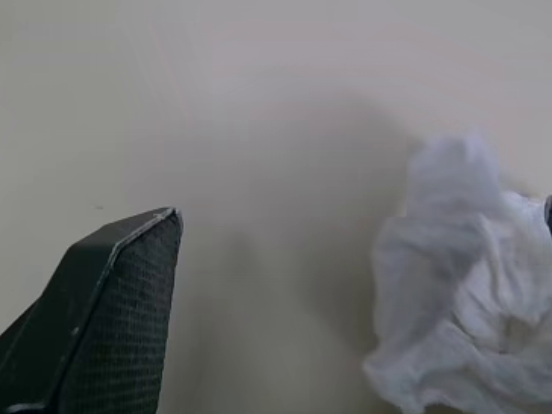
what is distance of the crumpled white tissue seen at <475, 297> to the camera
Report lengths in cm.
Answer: Roughly 11cm
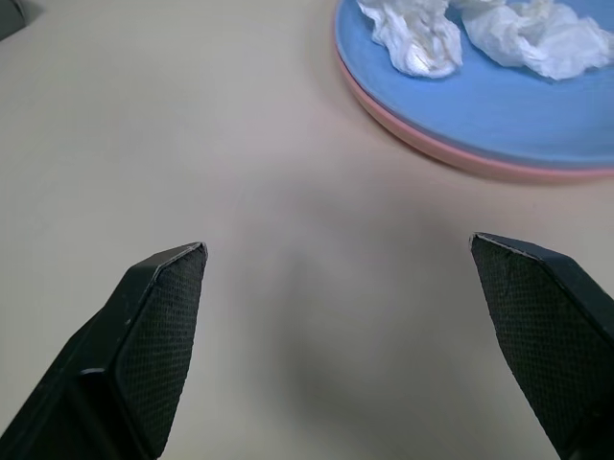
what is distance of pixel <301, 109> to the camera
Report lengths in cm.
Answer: Roughly 21cm
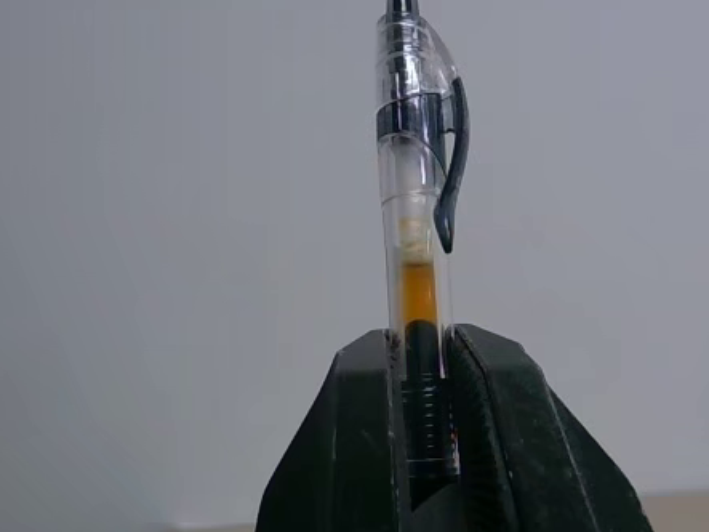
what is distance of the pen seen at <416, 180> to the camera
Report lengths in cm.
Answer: Roughly 11cm
